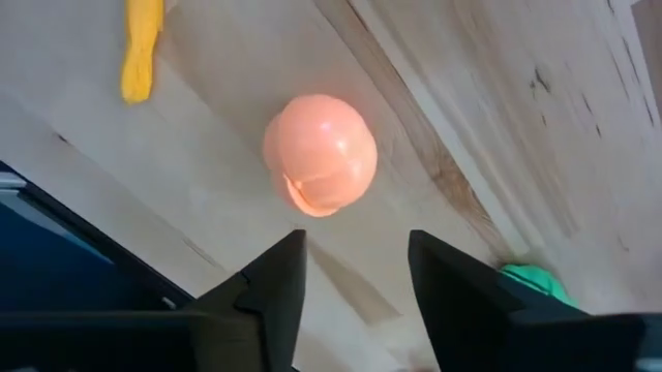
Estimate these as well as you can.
Q: Which is closer to the camera if you compare the spot at (x=359, y=262) and the orange ball at pixel (x=319, y=155)?
A: the orange ball at pixel (x=319, y=155)
Q: Let me check the distance from the orange ball at pixel (x=319, y=155) to the spot at (x=606, y=212).
A: 17.1 centimeters
Q: Is it the case that the spot at (x=444, y=264) lies farther from the camera than the spot at (x=606, y=212)? Reply YES or NO.
A: NO
Q: distance the spot at (x=444, y=264) and the spot at (x=481, y=212)
A: 13.2 centimeters
